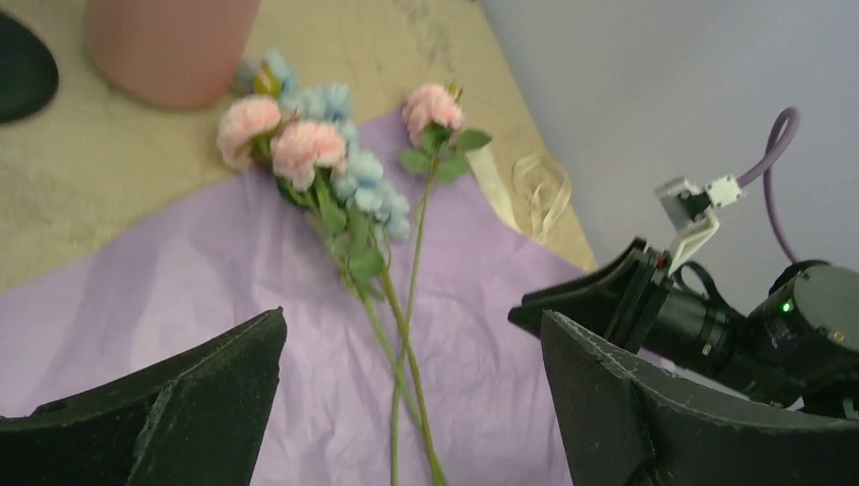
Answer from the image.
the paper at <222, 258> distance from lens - 15.3 inches
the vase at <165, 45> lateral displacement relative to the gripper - 8.1 inches left
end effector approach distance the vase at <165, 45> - 10.5 inches
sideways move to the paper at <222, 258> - 7.2 inches left
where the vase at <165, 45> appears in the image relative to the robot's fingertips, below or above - above
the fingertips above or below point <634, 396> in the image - above
